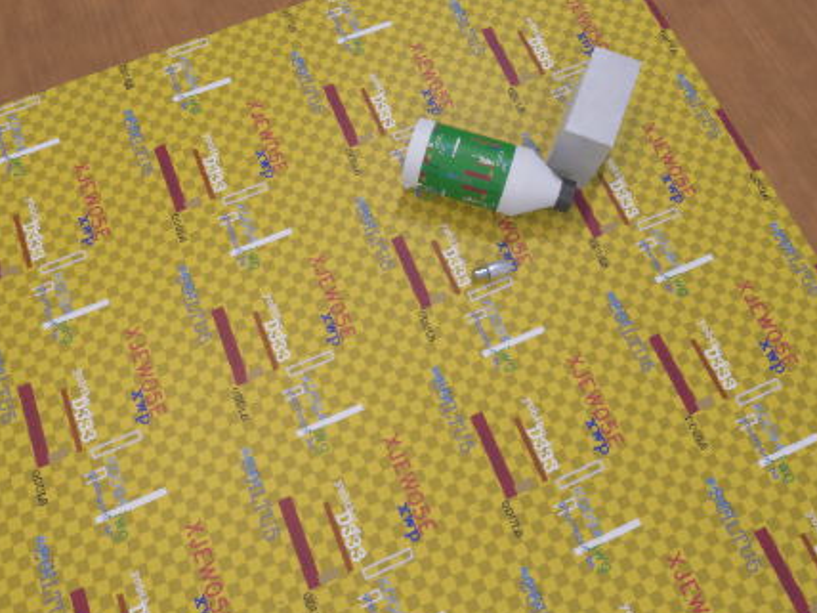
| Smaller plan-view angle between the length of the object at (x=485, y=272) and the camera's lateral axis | 17 deg |
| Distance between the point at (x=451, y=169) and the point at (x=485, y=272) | 0.10m |
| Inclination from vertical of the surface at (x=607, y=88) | 90 deg |
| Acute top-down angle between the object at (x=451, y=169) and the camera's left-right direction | 17 deg |
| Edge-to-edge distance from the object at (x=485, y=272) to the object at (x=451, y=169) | 0.04m |
